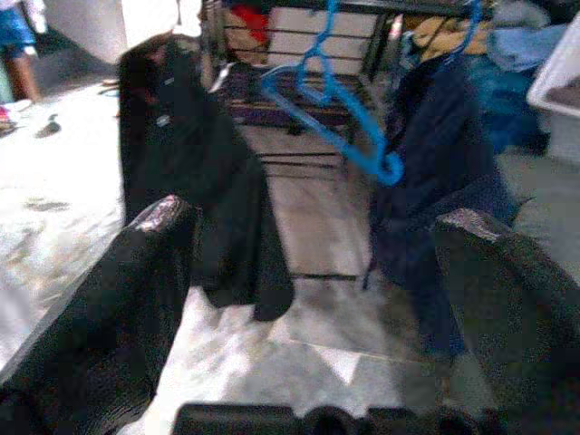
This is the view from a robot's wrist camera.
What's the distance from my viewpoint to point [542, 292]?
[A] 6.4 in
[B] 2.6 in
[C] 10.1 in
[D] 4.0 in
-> [B]
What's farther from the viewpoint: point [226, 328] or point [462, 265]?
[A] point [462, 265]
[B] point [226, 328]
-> [B]
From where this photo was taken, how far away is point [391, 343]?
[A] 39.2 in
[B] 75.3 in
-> [A]
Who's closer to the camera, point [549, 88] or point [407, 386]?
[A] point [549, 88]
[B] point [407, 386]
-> [A]
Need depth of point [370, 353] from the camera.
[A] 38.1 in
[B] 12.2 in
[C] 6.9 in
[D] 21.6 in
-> [A]
